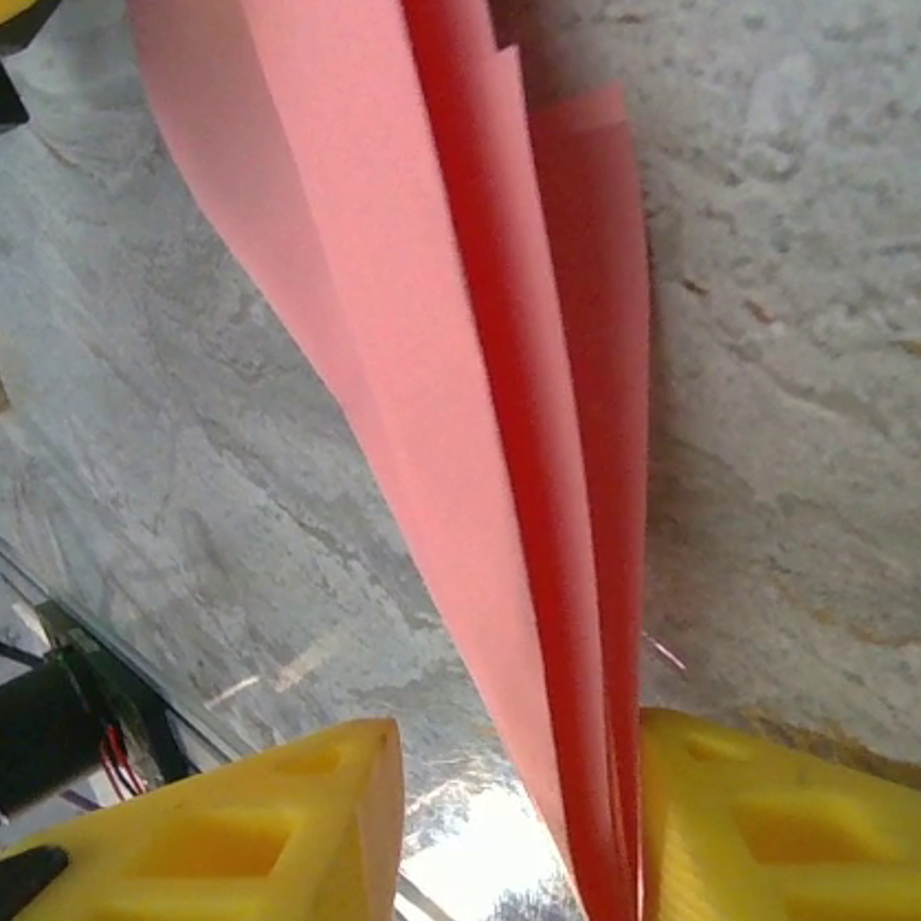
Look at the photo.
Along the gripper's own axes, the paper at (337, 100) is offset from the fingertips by 0.8in to the left, 2.5in up and 1.2in forward.
